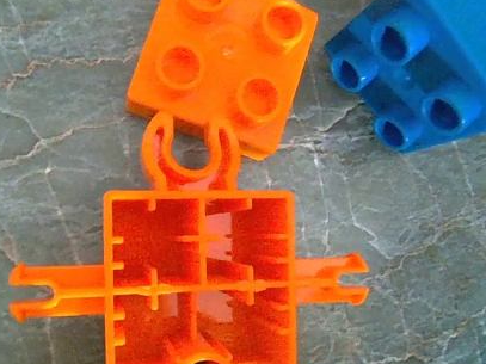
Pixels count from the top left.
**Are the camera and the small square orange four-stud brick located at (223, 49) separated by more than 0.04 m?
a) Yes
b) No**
a) Yes

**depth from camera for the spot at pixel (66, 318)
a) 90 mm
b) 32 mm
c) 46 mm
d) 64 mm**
a) 90 mm

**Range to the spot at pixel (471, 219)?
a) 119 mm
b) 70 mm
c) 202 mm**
a) 119 mm

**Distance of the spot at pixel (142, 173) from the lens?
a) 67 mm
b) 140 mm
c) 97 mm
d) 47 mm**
c) 97 mm

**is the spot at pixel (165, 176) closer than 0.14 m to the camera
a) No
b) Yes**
b) Yes

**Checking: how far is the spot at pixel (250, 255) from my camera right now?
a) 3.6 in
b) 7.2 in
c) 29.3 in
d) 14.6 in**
a) 3.6 in

